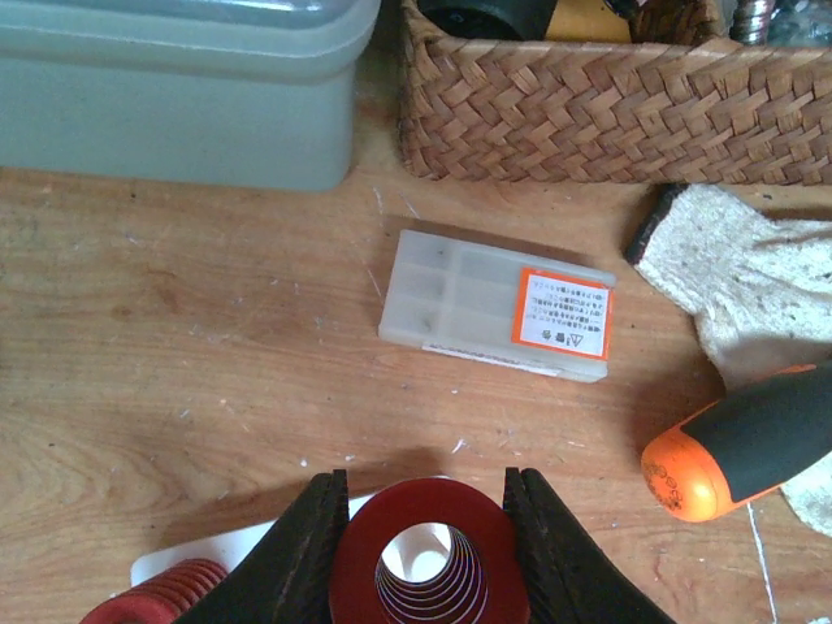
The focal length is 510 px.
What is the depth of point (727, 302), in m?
0.234
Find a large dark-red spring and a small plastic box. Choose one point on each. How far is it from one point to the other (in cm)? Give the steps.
Large dark-red spring: pixel (430, 501), depth ≈ 9.0 cm
Small plastic box: pixel (499, 306), depth ≈ 21.5 cm
Gap in the image plane ≈ 4.9 cm
Depth gap = 21.5 − 9.0 = 12.5 cm
Straight-line distance = √(gap in the image plane² + depth gap²) = √(4.9² + 12.5²) = 13.4 cm
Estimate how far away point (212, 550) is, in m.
0.182
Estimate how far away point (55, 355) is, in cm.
21.0
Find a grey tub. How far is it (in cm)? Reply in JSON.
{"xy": [183, 85], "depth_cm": 15.3}
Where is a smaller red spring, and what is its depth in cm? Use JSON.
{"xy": [167, 599], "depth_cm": 13.5}
